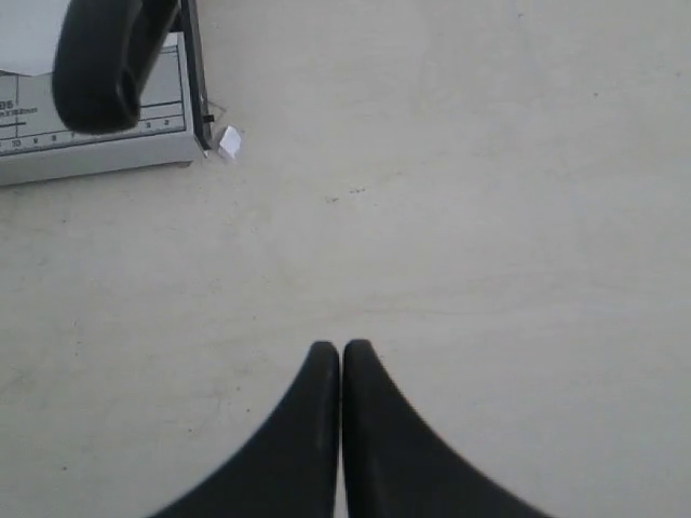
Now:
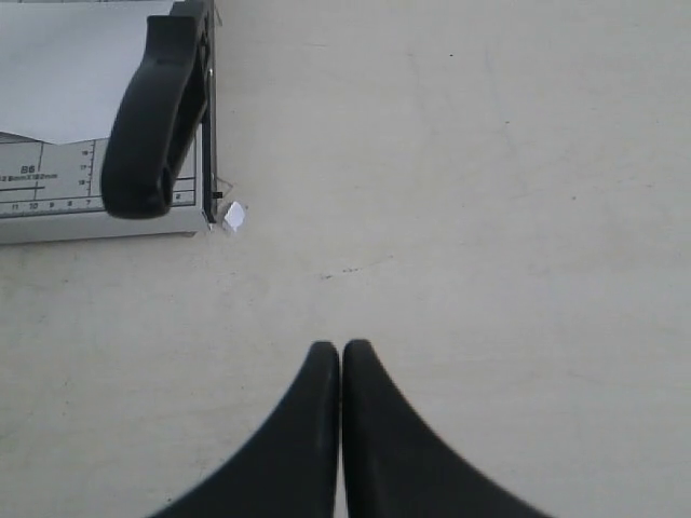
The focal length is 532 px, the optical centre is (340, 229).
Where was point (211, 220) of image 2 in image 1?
[205, 147]
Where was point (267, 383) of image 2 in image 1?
[278, 311]
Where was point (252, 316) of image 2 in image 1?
[257, 245]
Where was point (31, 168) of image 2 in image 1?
[9, 104]
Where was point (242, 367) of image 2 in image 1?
[251, 297]
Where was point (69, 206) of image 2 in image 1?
[53, 141]
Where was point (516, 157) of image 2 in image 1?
[531, 55]
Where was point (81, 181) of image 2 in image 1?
hidden
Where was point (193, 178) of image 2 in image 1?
[181, 101]
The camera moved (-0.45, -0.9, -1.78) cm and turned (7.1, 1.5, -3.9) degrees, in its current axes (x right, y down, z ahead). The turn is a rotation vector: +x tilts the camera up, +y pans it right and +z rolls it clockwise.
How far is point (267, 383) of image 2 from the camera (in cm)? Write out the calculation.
In image 1: (278, 311)
Lens distortion: small
Without the rotation = (278, 311) rotated by (-7.1, -1.5, 3.9) degrees = (254, 375)
Parallax in x = 254 − 267 = -13 px
Pixels from centre = 254 − 340 = -86 px
Depth = (focal length × move right − pixels from centre × move ahead) ÷ parallax = (532 × (-0.45) − (-86) × (-1.78)) ÷ (-13) = (-239.4 − 153.08) ÷ (-13) = -392.48 ÷ (-13) = 30.2 cm
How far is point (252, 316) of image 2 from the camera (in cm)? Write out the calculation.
In image 1: (257, 245)
Lens distortion: small
Without the rotation = (257, 245) rotated by (-7.1, -1.5, 3.9) degrees = (239, 305)
Parallax in x = 239 − 252 = -13 px
Pixels from centre = 239 − 340 = -101 px
Depth = (focal length × move right − pixels from centre × move ahead) ÷ parallax = (532 × (-0.45) − (-101) × (-1.78)) ÷ (-13) = (-239.4 − 179.78) ÷ (-13) = -419.18 ÷ (-13) = 32.2 cm
